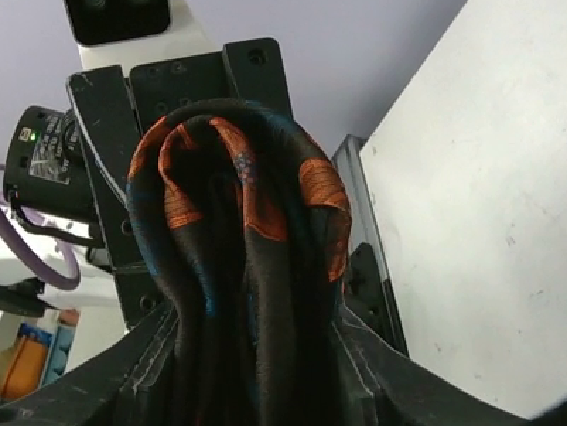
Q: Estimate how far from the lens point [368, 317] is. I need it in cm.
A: I'd say 53.5 centimeters.
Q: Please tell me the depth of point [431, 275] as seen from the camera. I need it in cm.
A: About 50.3 centimeters from the camera.
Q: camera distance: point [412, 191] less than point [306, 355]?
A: nope
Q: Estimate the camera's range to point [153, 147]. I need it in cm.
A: Roughly 12.6 centimeters from the viewpoint.
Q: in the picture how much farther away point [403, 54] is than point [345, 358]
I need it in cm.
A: Approximately 58.2 centimeters.
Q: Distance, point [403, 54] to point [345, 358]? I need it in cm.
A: Estimated: 63.6 centimeters.
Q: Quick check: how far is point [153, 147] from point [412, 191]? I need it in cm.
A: Around 48.2 centimeters, point to point.
